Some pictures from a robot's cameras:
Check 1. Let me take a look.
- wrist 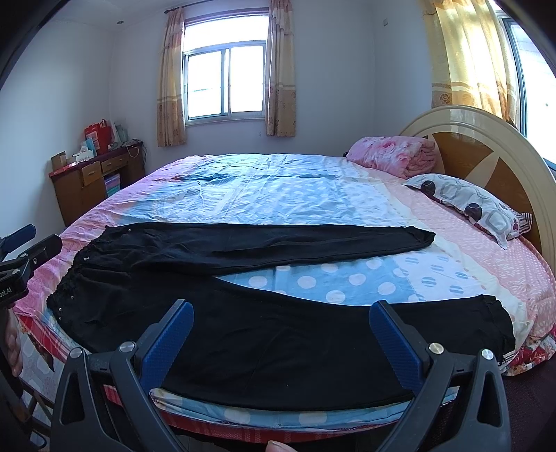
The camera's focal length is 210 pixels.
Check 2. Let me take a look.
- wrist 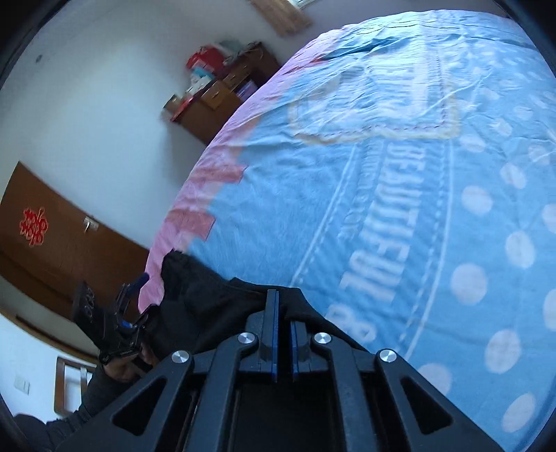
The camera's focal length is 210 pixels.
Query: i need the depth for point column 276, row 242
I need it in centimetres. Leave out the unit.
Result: 24.8
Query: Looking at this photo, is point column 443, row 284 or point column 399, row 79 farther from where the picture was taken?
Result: point column 399, row 79
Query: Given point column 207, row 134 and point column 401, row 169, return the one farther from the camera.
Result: point column 207, row 134
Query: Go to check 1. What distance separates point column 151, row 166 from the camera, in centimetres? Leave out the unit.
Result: 227.3
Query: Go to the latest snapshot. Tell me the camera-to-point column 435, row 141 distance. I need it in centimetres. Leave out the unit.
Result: 16.5
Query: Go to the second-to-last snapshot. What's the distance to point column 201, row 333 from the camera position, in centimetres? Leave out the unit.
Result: 26.6
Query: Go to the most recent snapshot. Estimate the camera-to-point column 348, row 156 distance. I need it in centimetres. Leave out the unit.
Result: 23.8
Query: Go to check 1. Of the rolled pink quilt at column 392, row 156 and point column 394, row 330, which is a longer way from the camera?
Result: rolled pink quilt at column 392, row 156
